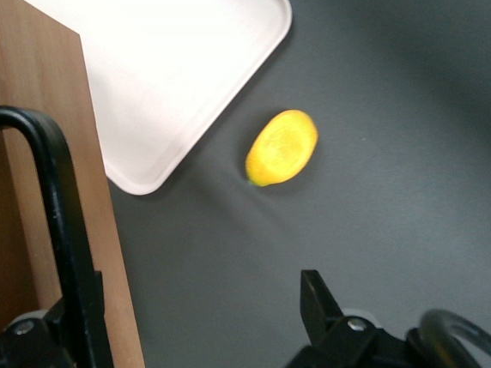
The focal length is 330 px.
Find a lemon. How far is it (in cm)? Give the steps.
Location: (282, 147)
Edge pixels: (258, 186), (306, 113)
Size in the image = √((306 - 258)² + (186 - 113)²) = 87 px
True size ≈ 8.6 cm
Distance = focal length · true size / size in the image = 330 · 8.6 / 87 = 32.6 cm
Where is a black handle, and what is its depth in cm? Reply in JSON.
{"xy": [58, 188], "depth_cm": 10.8}
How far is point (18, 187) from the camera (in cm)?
14.1
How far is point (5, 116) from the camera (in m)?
0.114
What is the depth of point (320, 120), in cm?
34.6
